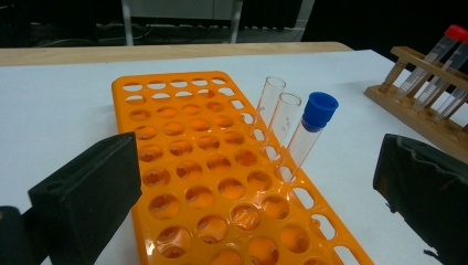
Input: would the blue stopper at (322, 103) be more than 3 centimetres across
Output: no
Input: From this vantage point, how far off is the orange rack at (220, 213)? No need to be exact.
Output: 6 inches
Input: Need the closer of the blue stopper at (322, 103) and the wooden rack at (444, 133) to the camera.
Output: the blue stopper
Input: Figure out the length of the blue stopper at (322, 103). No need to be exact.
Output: 1 inch
